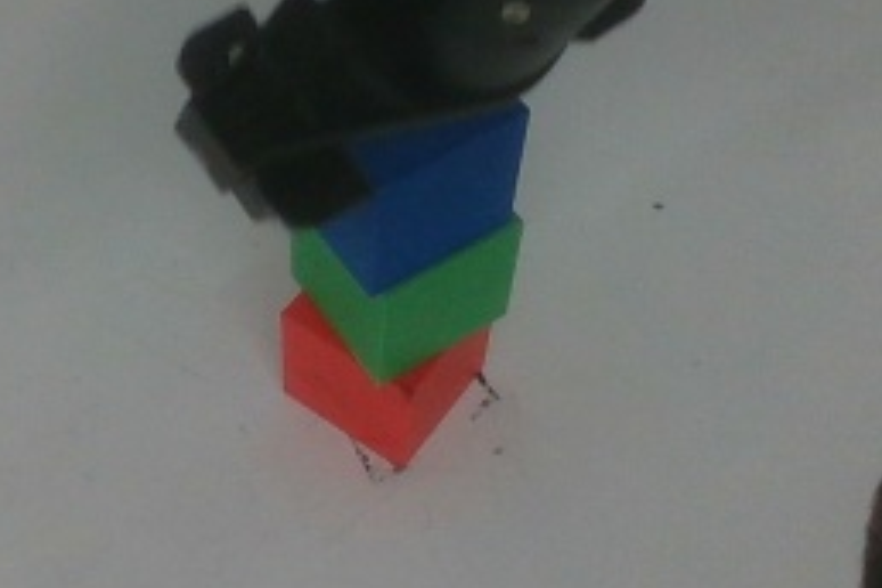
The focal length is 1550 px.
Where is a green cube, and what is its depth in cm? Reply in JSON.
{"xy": [405, 323], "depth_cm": 45.8}
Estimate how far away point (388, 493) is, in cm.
51.6
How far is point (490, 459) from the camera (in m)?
0.524
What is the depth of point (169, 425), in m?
0.530
